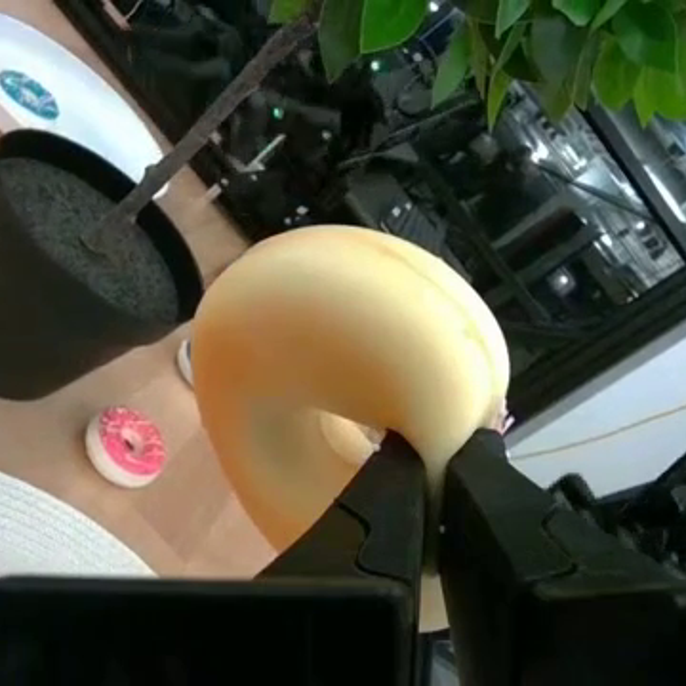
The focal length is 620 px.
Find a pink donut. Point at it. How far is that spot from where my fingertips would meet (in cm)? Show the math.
Where the fingertips would meet: pixel (405, 458), depth ≈ 11.0 cm
Pink donut: pixel (124, 444), depth ≈ 35.3 cm
Forward = object depth − fingertip depth = 35.3 − 11.0 = 24.3 cm
Right of the fingertips ≈ -13.8 cm
Down from the fingertips ≈ 3.5 cm
Distance = √(forward² + right² + down²) = √(24.3² + (-13.8)² + 3.5²) = 28.2 cm
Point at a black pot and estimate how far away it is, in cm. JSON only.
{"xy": [23, 330], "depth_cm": 28.9}
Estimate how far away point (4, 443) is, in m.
0.31
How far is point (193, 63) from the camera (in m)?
0.55
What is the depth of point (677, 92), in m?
0.25
